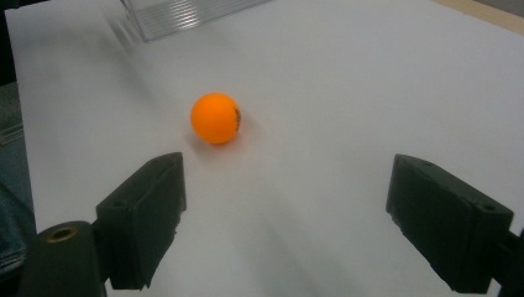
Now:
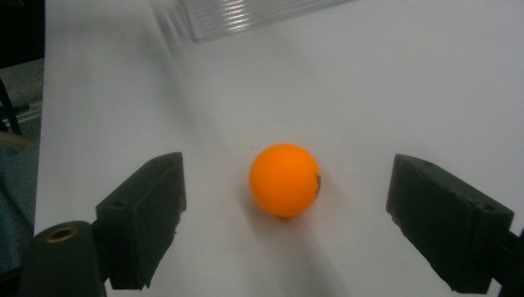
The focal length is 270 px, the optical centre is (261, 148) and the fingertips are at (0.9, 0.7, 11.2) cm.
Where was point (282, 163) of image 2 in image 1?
[211, 103]
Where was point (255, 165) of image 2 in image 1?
[193, 109]
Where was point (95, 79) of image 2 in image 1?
[65, 78]
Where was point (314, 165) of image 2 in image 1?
[234, 103]
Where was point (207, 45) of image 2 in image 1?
[156, 43]
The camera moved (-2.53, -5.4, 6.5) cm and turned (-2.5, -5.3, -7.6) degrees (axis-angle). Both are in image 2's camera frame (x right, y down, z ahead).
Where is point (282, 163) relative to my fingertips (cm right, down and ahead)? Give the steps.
Same point in image 1: (211, 103)
Lens distortion: small
Corrected for the turn = (211, 103) rotated by (2.5, 5.3, 7.6) degrees = (243, 87)
Disparity in y = 87 - 163 = -76 px
Pixels from centre = 87 - 148 = -61 px
Depth = (focal length · move down - pixels from centre · move ahead) / disparity = (270 · (-5.4) - (-61) · 6.5) / (-76) = (-1458 - (-396.5)) / (-76) = -1061.5 / (-76) = 14.0 cm
Right of the camera = (x - centre x) · depth / focal length = (282 - 261) · 14.0 / 270 = 1.1 cm
Down from the camera = (y - centre y) · depth / focal length = (163 - 148) · 14.0 / 270 = 0.8 cm
Offset = (right, down, depth) - fingertips = (1.1, 0.8, 14.0) - (0.9, 0.7, 11.2) = (0.2, 0.1, 2.8) cm
Would closing now pinch that exact spot? no
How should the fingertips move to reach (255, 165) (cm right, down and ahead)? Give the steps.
Same point in image 1: (193, 109)
Lens distortion: small
Corrected for the turn = (193, 109) rotated by (2.5, 5.3, 7.6) degrees = (225, 91)
Disparity in y = 91 - 165 = -74 px
Pixels from centre = 91 - 148 = -57 px
Depth = (focal length · move down - pixels from centre · move ahead) / disparity = (270 · (-5.4) - (-57) · 6.5) / (-74) = (-1458 - (-370.5)) / (-74) = -1087.5 / (-74) = 14.7 cm
Right of the camera = (x - centre x) · depth / focal length = (255 - 261) · 14.7 / 270 = -0.3 cm
Down from the camera = (y - centre y) · depth / focal length = (165 - 148) · 14.7 / 270 = 0.9 cm
Offset = (right, down, depth) - fingertips = (-0.3, 0.9, 14.7) - (0.9, 0.7, 11.2) = (-1.2, 0.2, 3.5) cm
Would closing now pinch that exact spot? no
